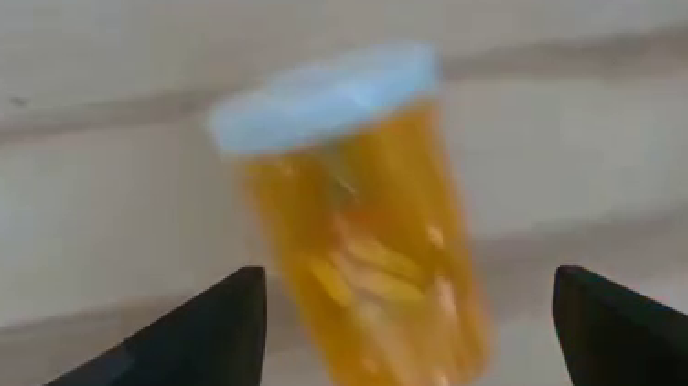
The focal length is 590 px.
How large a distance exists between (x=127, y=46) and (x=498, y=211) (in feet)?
0.332

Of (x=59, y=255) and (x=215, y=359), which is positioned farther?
(x=59, y=255)

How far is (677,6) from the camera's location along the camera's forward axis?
15.2cm

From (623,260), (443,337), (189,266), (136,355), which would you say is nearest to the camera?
(136,355)

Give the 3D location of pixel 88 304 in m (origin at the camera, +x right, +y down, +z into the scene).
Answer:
(-0.063, 0.028, 0.148)

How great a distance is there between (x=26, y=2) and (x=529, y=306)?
14.8 centimetres

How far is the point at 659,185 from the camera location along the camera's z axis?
0.542 ft

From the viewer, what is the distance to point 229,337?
0.085 metres

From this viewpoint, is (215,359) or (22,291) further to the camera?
(22,291)

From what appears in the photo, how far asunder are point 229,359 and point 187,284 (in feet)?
0.227

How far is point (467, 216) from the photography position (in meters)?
0.158

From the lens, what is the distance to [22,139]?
135 millimetres

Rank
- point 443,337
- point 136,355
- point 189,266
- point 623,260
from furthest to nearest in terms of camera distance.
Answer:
point 623,260 > point 189,266 > point 443,337 > point 136,355

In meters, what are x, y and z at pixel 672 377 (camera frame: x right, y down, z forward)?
(0.041, 0.023, 0.072)

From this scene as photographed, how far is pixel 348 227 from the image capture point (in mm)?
117

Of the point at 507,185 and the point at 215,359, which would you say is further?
the point at 507,185

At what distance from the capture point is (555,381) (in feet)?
0.581

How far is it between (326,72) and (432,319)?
62 mm

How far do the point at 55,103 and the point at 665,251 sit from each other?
0.168m

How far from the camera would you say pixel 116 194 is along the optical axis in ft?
0.466

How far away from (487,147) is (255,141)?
0.066m

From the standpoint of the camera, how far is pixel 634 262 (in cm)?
17.0

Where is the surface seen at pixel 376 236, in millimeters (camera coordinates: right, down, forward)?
(6, 9, 119)
